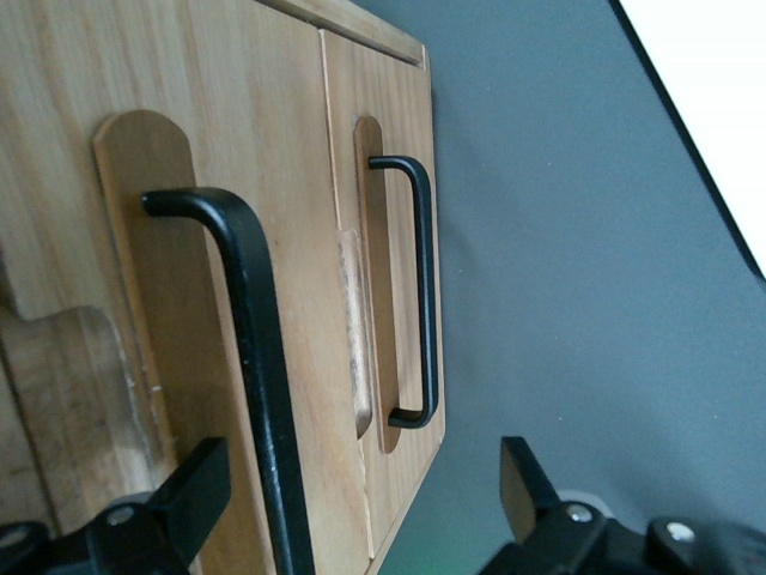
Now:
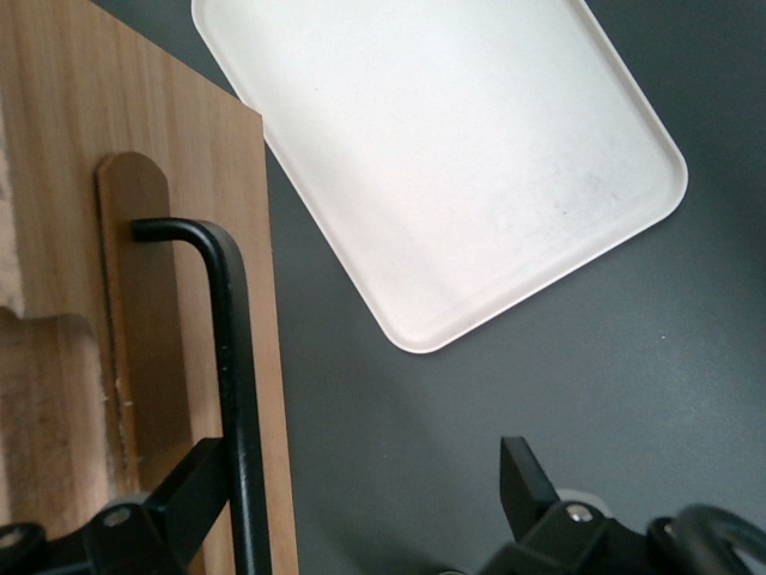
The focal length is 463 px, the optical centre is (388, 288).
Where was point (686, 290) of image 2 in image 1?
out of view
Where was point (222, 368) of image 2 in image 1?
moved
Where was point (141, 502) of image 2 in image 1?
on the gripper
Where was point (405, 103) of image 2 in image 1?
out of view
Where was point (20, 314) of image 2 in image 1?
moved
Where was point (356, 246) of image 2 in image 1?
[734, 154]
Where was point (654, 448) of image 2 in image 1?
out of view
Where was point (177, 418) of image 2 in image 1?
moved
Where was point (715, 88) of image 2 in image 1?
out of view
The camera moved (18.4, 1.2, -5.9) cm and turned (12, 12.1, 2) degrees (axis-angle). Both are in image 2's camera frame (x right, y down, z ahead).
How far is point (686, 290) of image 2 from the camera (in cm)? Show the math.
In image 1: out of view, so can't triangulate
Depth by eye ≈ 36.3 cm
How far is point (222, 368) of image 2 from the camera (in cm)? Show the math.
In image 1: it moved, so can't triangulate
Depth by eye ≈ 13.5 cm
